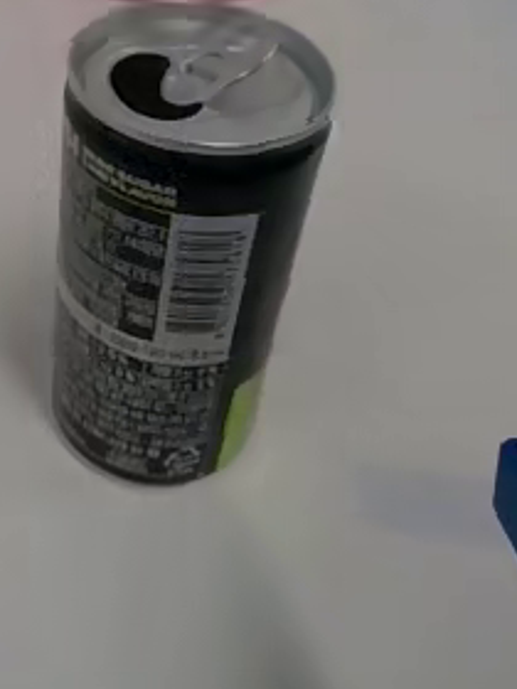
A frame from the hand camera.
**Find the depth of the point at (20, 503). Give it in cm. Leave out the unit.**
22.7

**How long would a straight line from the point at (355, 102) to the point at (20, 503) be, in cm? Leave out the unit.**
21.6

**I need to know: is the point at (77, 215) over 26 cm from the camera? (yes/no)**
No.

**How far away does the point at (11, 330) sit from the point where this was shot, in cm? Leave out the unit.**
26.2

